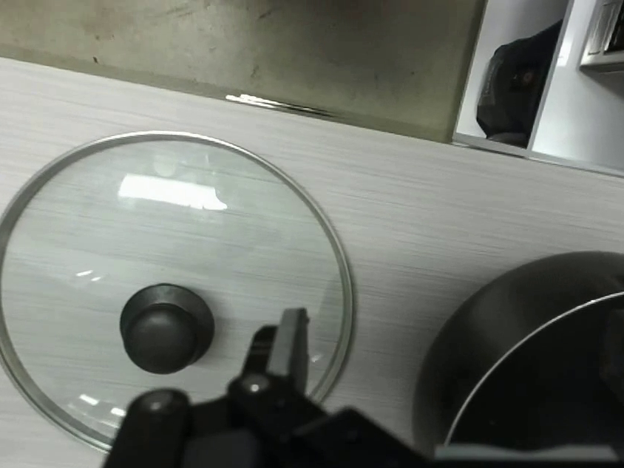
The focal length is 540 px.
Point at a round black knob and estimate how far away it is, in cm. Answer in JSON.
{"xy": [168, 326], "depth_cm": 32.7}
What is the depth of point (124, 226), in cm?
36.2
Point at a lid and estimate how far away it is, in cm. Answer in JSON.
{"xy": [164, 241], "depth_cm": 36.8}
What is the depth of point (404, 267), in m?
0.386
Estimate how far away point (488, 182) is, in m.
0.372
